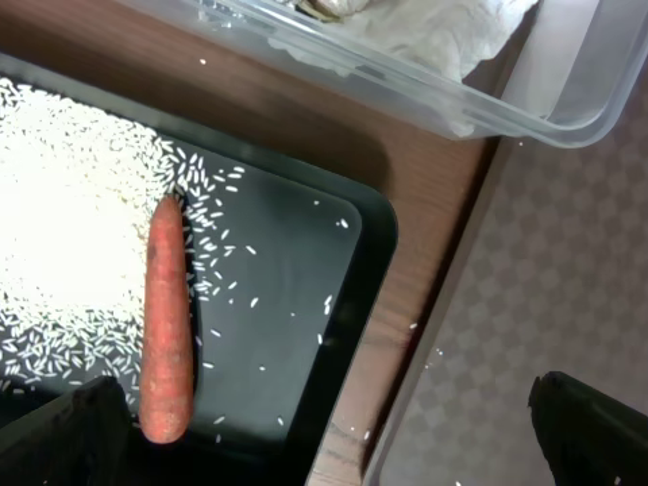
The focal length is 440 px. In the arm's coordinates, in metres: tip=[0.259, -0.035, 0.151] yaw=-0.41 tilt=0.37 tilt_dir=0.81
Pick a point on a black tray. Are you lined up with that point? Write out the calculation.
Black tray: at (320, 258)
Spot straight below the gripper: (287, 272)
Error right in the picture ≈ 0.018 m
Error up in the picture ≈ 0.008 m
Picture right, in the arm's axes = (cos(yaw), sin(yaw)) = (cos(-0.41), sin(-0.41)) = (0.917, -0.399)
Picture up, in the arm's axes = (-sin(yaw), cos(yaw)) = (0.399, 0.917)
Move = error right × picture right + error up × picture up = 0.018 × (0.917, -0.399) + 0.008 × (0.399, 0.917) = (0.020, 0.000) m
Target = tip + move = (0.259, -0.035) + (0.020, 0.000) = (0.279, -0.035) m
Length of the move = √(0.020² + 0.000²) = 0.02000 m
Lined up (within 0.02 m)? 0.02000 ≥ 0.02, so no
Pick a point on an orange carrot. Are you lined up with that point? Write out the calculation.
Orange carrot: at (168, 353)
Spot straight below the gripper: (287, 272)
Error right in the picture ≈ -0.063 m
Error up in the picture ≈ -0.037 m
Picture right, in the arm's axes = (cos(yaw), sin(yaw)) = (cos(-0.41), sin(-0.41)) = (0.917, -0.399)
Picture up, in the arm's axes = (-sin(yaw), cos(yaw)) = (0.399, 0.917)
Move = error right × picture right + error up × picture up = -0.063 × (0.917, -0.399) + (-0.037) × (0.399, 0.917) = (-0.073, -0.009) m
Target = tip + move = (0.259, -0.035) + (-0.073, -0.009) = (0.186, -0.044) m
Length of the move = √((-0.073)² + (-0.009)²) = 0.074 m
Lined up (within 0.02 m)? 0.074 ≥ 0.02, so no
